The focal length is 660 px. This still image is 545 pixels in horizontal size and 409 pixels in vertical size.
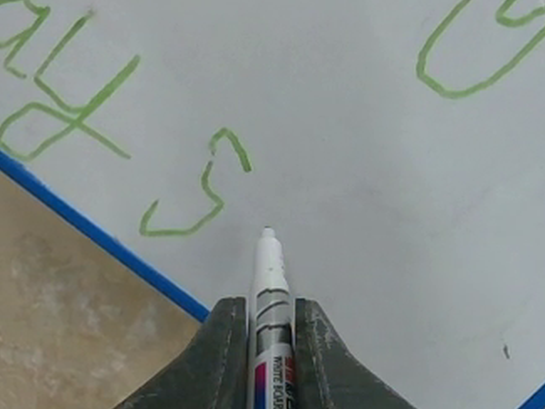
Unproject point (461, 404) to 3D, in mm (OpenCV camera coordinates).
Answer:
(59, 62, 200)

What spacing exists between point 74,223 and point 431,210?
116 millimetres

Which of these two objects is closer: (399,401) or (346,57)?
(399,401)

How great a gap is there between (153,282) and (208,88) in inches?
2.62

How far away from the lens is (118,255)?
219 mm

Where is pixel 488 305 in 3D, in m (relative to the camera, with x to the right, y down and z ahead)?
(0.064, 0.030, 0.192)

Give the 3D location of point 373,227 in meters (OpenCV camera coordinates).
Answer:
(0.030, 0.007, 0.196)

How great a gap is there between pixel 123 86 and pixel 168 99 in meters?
0.015

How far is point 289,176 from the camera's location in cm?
19.9

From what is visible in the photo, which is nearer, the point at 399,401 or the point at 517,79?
the point at 399,401

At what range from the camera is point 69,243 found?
1.266 feet

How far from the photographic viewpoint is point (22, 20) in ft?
0.688

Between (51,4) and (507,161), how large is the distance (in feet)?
0.474

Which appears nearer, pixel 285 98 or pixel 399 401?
pixel 399 401

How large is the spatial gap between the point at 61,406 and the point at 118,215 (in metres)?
0.192

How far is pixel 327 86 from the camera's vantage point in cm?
19.1

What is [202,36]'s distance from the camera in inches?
7.75

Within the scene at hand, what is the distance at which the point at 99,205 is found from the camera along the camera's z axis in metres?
0.216

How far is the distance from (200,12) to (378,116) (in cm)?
6.0

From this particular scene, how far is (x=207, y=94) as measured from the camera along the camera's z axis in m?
0.200

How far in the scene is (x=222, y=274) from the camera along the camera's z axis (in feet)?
0.692

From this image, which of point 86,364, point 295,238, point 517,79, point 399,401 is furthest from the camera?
point 86,364

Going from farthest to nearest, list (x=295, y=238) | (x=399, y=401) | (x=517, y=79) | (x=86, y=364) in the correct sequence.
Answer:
(x=86, y=364) > (x=295, y=238) > (x=517, y=79) > (x=399, y=401)
